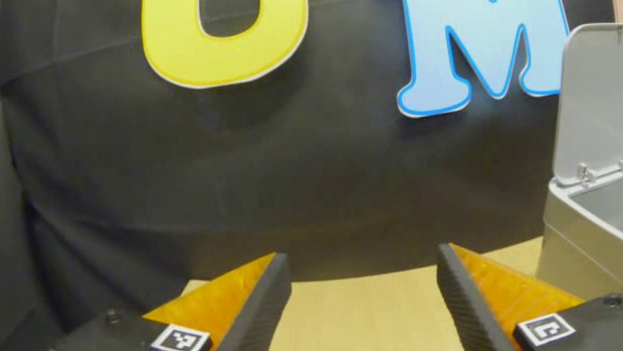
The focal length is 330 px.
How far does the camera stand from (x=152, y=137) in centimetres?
52.2

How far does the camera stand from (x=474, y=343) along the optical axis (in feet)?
0.259

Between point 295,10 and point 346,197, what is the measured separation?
35.4 centimetres

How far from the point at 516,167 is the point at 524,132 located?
2.92 inches

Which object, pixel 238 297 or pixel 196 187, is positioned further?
pixel 196 187

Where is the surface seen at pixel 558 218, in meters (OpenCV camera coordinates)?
(0.261, 0.070, 0.274)

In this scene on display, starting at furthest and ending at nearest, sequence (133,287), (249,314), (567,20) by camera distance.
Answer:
(133,287) → (567,20) → (249,314)

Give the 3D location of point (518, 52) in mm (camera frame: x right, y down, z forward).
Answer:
(348, -222, 419)

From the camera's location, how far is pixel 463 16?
0.410 m

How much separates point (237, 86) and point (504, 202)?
1.723 ft

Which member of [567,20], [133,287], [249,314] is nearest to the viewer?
[249,314]

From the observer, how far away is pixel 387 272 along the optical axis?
1.955ft

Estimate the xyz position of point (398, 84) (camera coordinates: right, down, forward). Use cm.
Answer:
(13.4, -15.7, 46.3)

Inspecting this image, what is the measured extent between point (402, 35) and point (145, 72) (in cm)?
44.5

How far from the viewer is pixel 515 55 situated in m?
0.421

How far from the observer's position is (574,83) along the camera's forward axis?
236 millimetres

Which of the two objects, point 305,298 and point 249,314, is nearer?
point 249,314

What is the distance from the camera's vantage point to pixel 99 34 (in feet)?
1.541

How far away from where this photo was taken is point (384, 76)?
46.2 cm

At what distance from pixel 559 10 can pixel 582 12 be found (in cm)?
7.2

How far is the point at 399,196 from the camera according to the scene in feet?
1.746

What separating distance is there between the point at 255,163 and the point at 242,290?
1.373 ft

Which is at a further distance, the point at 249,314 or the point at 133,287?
the point at 133,287
